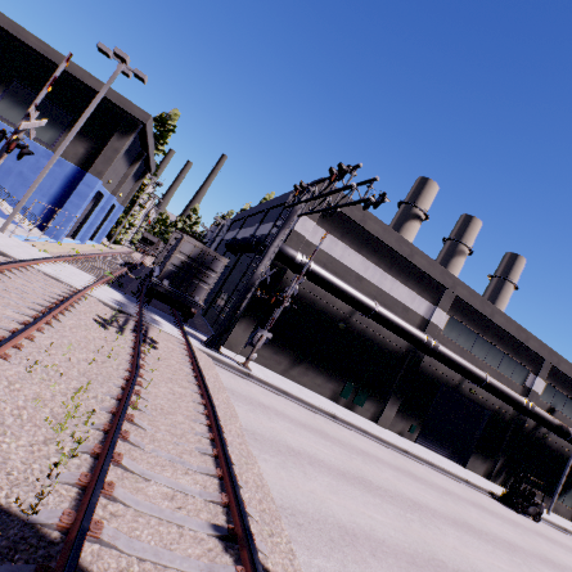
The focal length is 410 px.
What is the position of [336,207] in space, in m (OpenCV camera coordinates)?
(2.09, -3.13, 16.16)

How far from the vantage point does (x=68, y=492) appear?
5.28 meters

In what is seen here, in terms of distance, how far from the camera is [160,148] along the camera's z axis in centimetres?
5377

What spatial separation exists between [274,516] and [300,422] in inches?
346

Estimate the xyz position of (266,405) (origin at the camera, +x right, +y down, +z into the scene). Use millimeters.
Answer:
(-613, 4548, 16061)

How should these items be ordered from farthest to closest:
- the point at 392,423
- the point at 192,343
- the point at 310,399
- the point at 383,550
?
the point at 392,423, the point at 310,399, the point at 192,343, the point at 383,550

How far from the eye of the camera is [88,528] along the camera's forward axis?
4450mm

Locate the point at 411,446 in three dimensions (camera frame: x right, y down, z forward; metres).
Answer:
(7.78, 9.75, 24.54)

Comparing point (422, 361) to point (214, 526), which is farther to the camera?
point (422, 361)

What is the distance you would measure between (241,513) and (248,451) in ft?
12.6

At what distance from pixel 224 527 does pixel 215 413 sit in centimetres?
460

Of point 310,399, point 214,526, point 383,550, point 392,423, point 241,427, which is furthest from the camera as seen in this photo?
point 392,423

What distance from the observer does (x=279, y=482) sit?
9382 mm

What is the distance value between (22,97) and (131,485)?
103 feet

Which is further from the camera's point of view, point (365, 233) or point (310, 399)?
point (365, 233)

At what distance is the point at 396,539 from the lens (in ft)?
31.7

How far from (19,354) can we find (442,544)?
11.2 meters

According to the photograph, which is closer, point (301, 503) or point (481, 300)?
point (301, 503)

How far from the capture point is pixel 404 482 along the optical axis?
1565cm

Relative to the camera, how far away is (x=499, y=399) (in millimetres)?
27353

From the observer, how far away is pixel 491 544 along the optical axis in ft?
44.6

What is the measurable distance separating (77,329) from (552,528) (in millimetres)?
29336

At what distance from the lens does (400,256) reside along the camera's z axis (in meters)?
25.4
